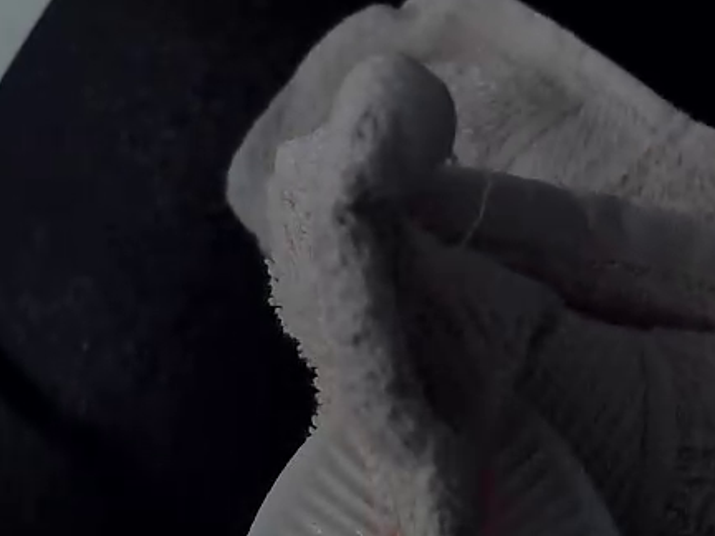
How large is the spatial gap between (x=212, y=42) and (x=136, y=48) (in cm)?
5.6

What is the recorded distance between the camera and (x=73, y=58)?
42.2cm

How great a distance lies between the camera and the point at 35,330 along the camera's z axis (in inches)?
14.49

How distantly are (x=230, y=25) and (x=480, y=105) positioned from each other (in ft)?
0.53

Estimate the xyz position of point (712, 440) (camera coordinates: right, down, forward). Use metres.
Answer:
(0.064, 0.032, 0.154)

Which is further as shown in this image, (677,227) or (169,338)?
(169,338)

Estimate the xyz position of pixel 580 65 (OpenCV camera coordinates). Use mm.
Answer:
(53, -49, 212)

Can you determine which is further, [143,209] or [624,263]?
[143,209]

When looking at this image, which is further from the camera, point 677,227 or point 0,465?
point 0,465

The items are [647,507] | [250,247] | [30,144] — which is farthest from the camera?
[30,144]

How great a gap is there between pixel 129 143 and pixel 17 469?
14.5cm

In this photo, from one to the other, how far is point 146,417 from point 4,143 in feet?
0.71

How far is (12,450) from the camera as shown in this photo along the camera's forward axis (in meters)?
0.36

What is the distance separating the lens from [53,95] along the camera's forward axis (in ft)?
1.39

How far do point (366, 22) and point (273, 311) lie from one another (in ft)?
0.30

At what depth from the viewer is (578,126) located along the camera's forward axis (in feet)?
0.67

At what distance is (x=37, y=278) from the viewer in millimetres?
379

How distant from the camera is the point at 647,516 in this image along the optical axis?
0.15 meters

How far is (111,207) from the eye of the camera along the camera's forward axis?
1.170 feet

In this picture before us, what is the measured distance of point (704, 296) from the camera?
0.16 m

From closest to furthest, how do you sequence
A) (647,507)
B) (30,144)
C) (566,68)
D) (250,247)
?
1. (647,507)
2. (566,68)
3. (250,247)
4. (30,144)

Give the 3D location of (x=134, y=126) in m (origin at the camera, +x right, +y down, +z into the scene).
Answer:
(-0.093, -0.058, 0.364)
